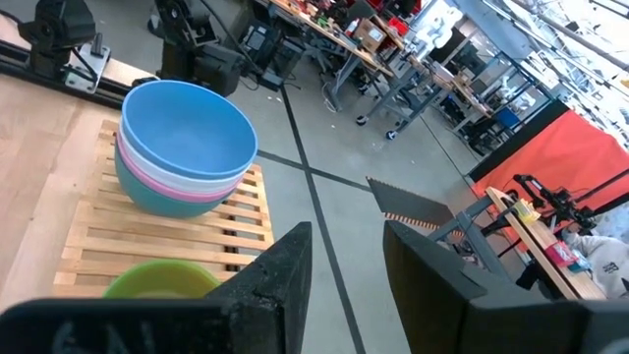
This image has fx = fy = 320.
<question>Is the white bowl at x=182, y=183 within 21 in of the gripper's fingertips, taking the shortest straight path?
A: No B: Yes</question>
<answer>B</answer>
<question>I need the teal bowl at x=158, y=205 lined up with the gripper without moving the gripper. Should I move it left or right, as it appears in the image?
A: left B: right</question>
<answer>B</answer>
